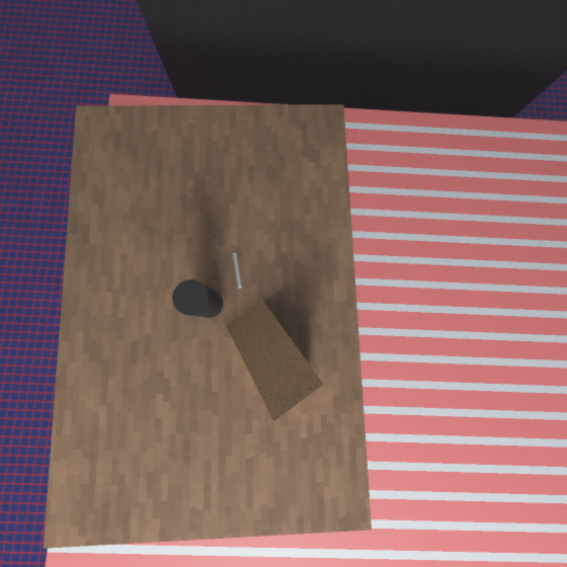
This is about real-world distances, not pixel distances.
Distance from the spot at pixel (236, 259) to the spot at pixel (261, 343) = 11.6 centimeters
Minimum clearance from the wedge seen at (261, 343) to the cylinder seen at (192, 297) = 1.6 centimeters
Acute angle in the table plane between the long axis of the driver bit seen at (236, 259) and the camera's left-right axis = 80 deg
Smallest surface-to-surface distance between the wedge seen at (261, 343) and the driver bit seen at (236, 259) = 2.7 centimeters
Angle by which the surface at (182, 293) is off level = 0 deg
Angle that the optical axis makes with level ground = 82 deg
